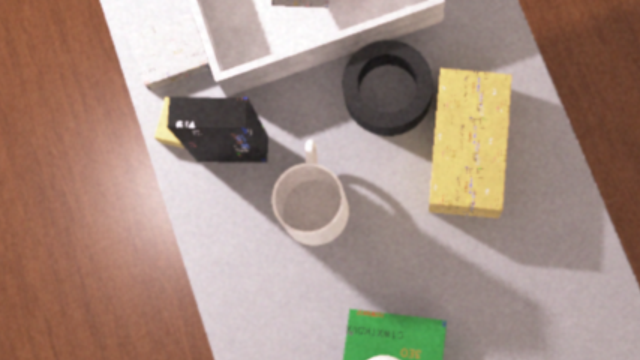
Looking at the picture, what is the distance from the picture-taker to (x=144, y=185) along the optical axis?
2.386 meters

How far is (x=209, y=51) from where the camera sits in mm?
1368

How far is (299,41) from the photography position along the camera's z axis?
1.436m

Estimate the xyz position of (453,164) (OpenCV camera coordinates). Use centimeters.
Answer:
(16.2, -1.9, 132.8)

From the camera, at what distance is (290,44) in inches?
56.56

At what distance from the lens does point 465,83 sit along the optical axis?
1.346 metres

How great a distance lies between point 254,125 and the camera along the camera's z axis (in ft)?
4.229

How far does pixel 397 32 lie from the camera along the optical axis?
141.1 cm

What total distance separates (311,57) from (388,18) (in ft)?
0.371

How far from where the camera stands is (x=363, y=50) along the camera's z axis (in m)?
1.380

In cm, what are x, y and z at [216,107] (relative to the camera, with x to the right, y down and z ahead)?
(-11.5, -8.2, 123.8)
